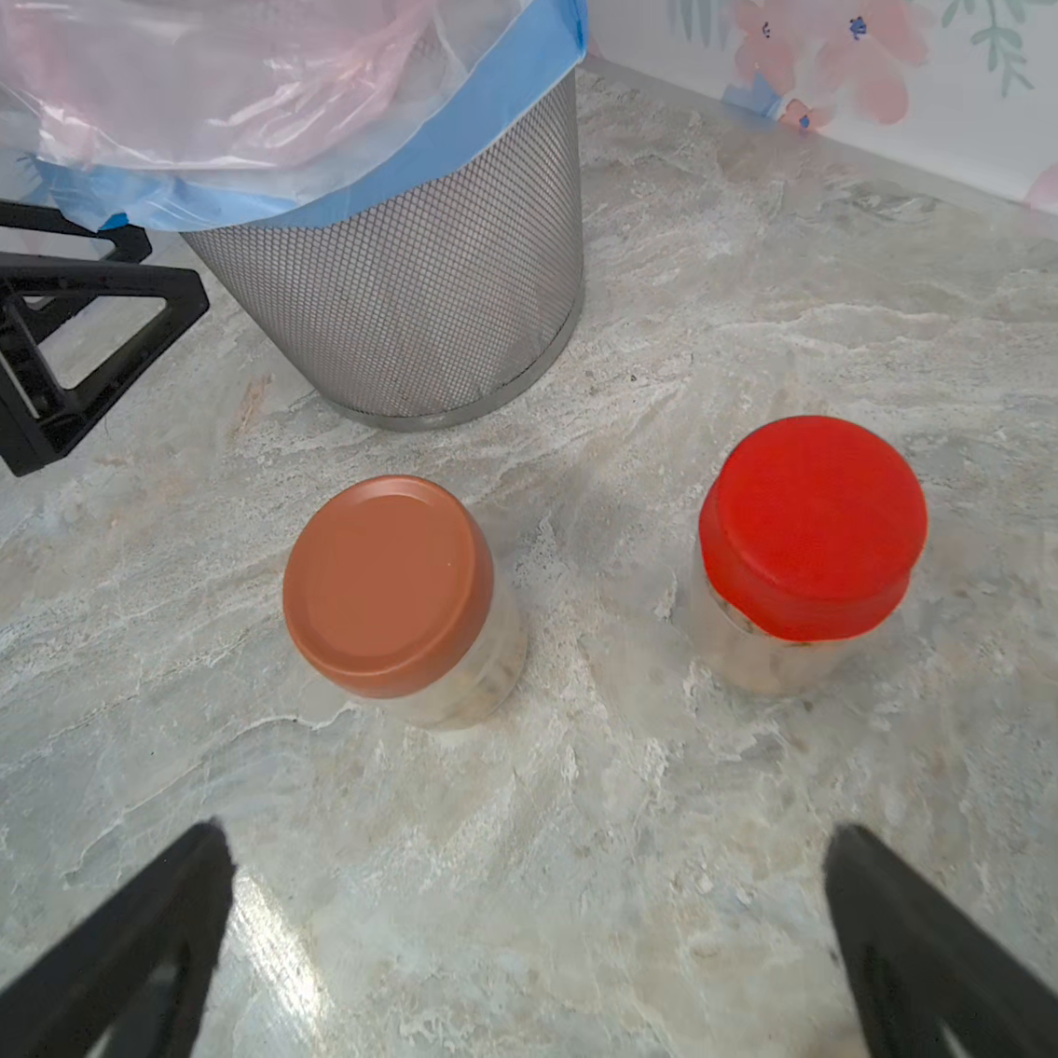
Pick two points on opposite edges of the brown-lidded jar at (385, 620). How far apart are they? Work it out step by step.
True size ~ 7.7 cm
Edge pixels: (308, 661), (493, 563)
Size in the image = sqrt((493 - 308)**2 + (661 - 563)**2) = 209 px
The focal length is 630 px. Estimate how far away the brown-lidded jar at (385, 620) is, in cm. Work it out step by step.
Distance from the camera = focal length * true size / size in the image = 630 * 7.7 / 209 = 23.2 cm
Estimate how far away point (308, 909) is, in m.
0.299
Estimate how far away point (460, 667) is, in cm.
25.0
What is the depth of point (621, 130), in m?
0.513
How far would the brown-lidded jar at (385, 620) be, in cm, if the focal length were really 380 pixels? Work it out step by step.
Distance from the camera = focal length * true size / size in the image = 380 * 7.7 / 209 = 14.0 cm
